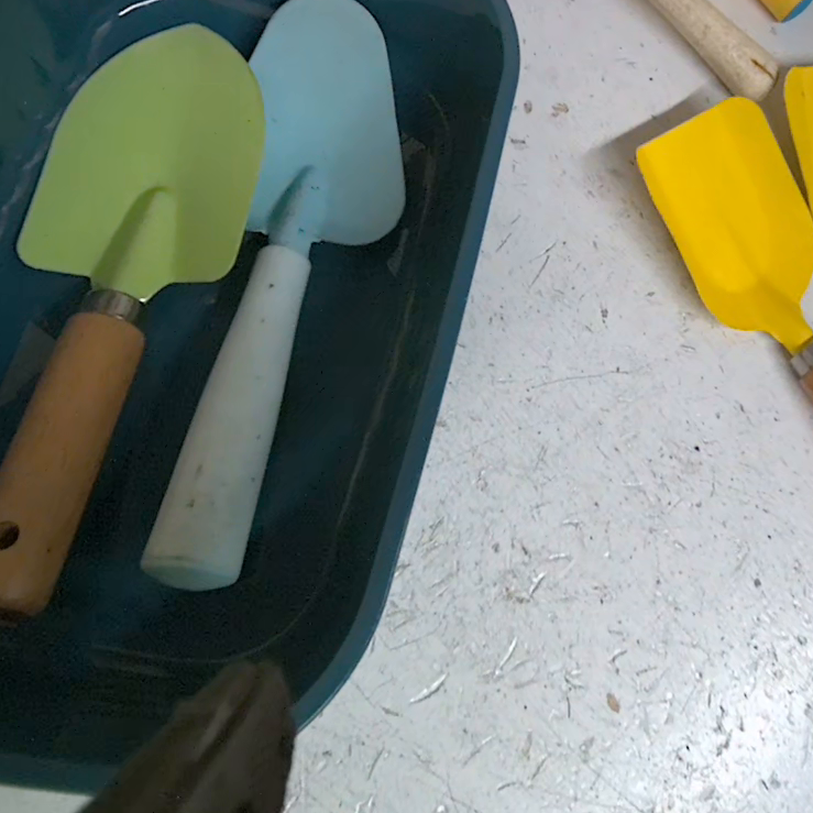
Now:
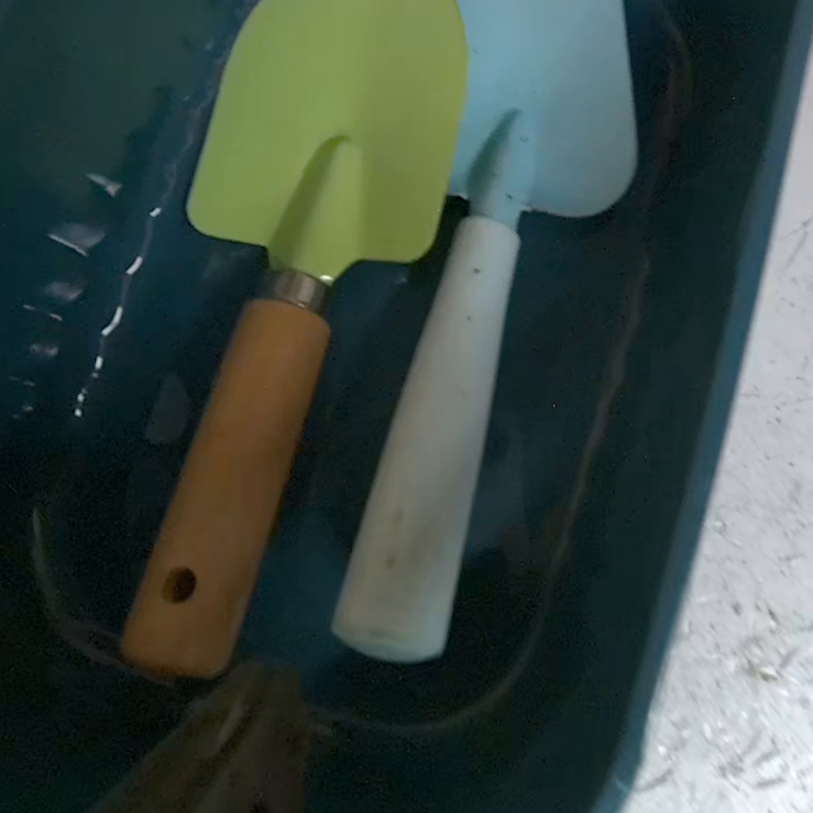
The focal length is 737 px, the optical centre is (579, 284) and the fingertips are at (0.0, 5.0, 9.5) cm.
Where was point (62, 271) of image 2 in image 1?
out of view
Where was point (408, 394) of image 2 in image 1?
[213, 380]
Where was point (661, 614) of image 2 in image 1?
[391, 524]
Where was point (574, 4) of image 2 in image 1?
[354, 85]
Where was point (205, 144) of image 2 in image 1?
[35, 194]
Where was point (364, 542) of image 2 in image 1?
[171, 495]
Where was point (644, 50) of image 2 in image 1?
[410, 119]
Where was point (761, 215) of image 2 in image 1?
[473, 231]
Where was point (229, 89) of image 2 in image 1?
[58, 150]
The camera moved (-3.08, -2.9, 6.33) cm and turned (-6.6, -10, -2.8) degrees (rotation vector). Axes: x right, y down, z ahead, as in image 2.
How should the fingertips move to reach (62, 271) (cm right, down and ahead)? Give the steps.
In image 1: out of view, so can't triangulate
Estimated depth ≈ 17.9 cm
Right of the camera = (x - centre x) × depth / focal length = (62 - 579) × 17.9 / 737 = -12.6 cm
Down from the camera = (y - centre y) × depth / focal length = (271 - 284) × 17.9 / 737 = -0.3 cm
Offset = (right, down, depth) - fingertips = (-12.6, -0.3, 17.9) - (0.0, 5.0, 9.5) = (-12.6, -5.3, 8.4) cm
Between the fingers? no
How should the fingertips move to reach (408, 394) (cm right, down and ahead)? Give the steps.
In image 1: (213, 380)
Lens distortion: small
With the camera's turn undone = (213, 380) rotated by (6.6, 10, 2.8) degrees = (362, 277)
Disparity in y = 277 - 394 = -117 px
Pixels from centre = 277 - 284 = -7 px
Depth = (focal length × move down - pixels from centre × move ahead) / disparity = (737 × (-2.9) - (-7) × 6.33) / (-117) = (-2137.3 - (-44.31)) / (-117) = -2092.99 / (-117) = 17.9 cm
Right of the camera ≈ -4.1 cm
Down from the camera ≈ 2.5 cm
Offset = (right, down, depth) - fingertips = (-4.1, 2.5, 17.9) - (0.0, 5.0, 9.5) = (-4.1, -2.5, 8.4) cm
Between the fingers? no
